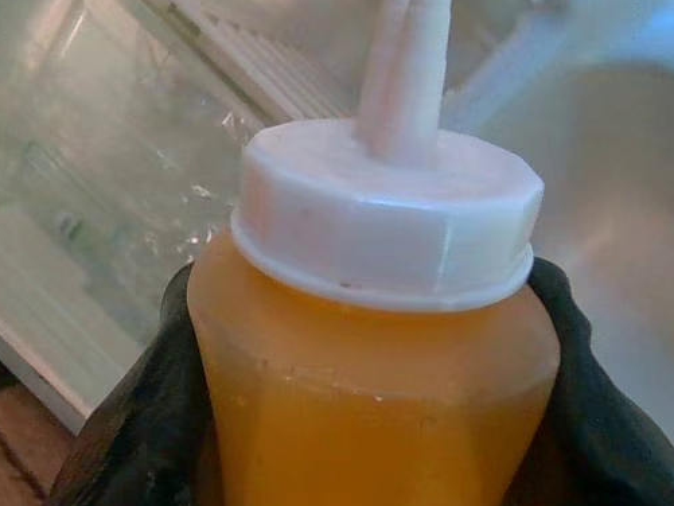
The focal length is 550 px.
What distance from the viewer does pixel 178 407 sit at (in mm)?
57

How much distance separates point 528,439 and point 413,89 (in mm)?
42

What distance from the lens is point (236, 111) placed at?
1.231 ft

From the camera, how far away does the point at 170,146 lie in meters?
0.40

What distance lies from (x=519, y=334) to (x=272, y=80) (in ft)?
1.12

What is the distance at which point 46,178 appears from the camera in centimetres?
43.8

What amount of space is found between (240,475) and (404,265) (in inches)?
1.26

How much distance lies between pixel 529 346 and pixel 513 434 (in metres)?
0.01

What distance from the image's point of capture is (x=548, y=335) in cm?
6.6

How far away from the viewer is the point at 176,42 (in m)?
0.38

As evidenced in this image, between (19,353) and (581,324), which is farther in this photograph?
(19,353)

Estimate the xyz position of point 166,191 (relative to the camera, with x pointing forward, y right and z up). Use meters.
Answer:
(0.410, -0.131, 0.047)

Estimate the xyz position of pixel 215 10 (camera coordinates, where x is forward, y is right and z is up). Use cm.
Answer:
(40.8, -9.2, 18.2)

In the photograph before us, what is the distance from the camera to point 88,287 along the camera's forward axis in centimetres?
44.5

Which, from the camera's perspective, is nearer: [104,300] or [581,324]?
[581,324]

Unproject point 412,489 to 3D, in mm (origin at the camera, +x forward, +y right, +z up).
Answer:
(60, 8, -26)

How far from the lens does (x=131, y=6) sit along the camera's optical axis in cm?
38.0

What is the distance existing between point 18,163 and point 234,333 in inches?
18.39

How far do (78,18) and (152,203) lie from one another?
0.15 m

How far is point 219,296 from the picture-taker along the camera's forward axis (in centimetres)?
6.2
